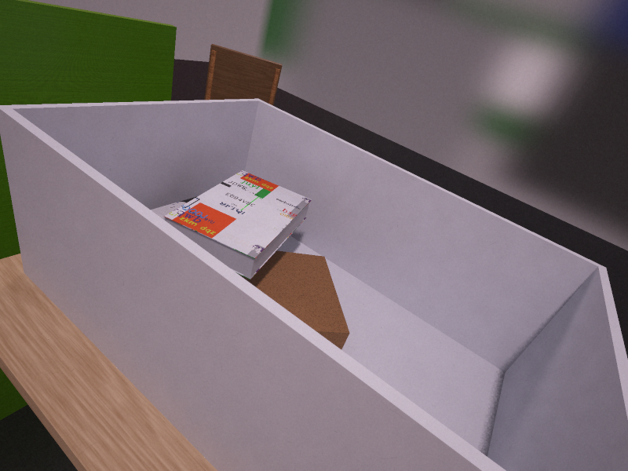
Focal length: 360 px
- closest to cam between point (78, 164) and point (443, 203)? Answer in a sentence.
- Of point (78, 164) and point (443, 203), the shallower in depth is point (78, 164).
- Looking at this photo, what's the depth of the book near (241, 220)? Answer in a sentence.
- The book near (241, 220) sits 49.8 centimeters from the camera.
- Which sits further from the lens, point (84, 463) or point (222, 145)? Answer in a sentence.
- Comparing how far point (222, 145) and point (84, 463) are from the camera, the farther is point (222, 145).
- What's the 3D distance the book near (241, 220) to point (504, 382)? Answer in a sentence.
- Going straight from the book near (241, 220) to point (504, 382) covers 45.7 centimeters.
